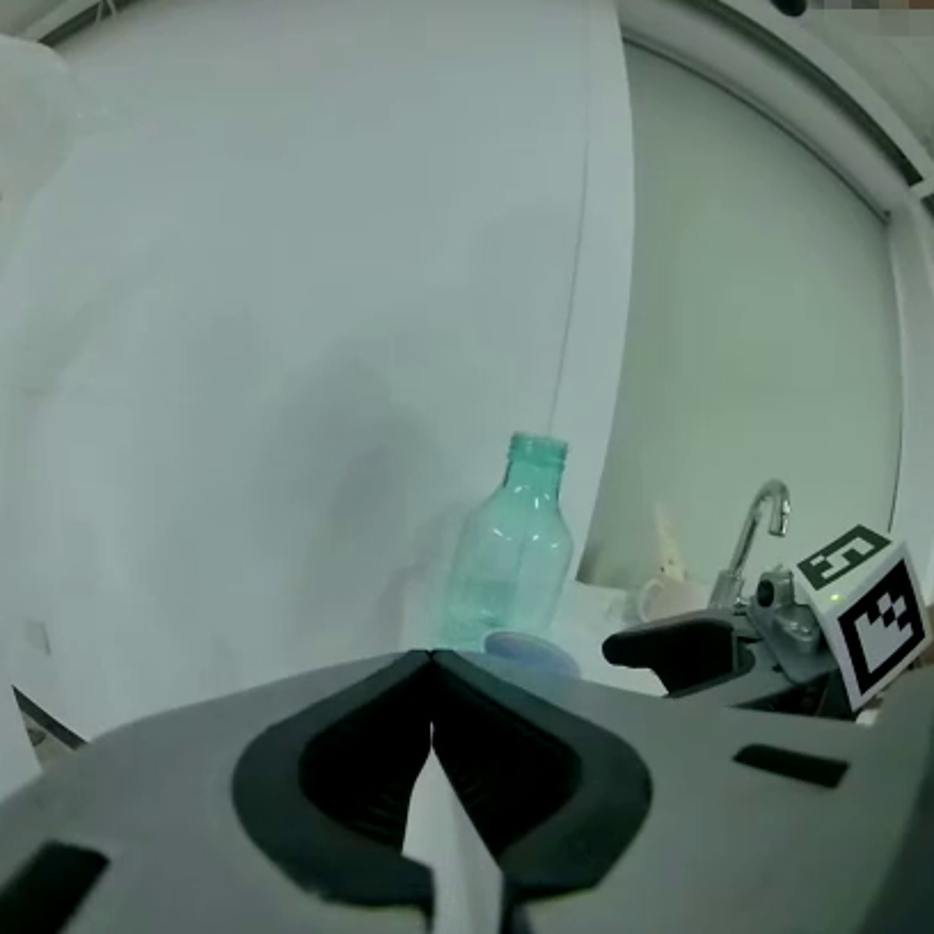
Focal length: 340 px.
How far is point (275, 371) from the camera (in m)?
0.475
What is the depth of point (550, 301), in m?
0.466
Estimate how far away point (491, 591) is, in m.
0.334
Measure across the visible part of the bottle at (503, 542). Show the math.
Physical size ≈ 12.2 cm
Endpoints: (462, 532), (569, 559)
Size in pixels = √((569 − 462)² + (559 − 532)²) = 110 px
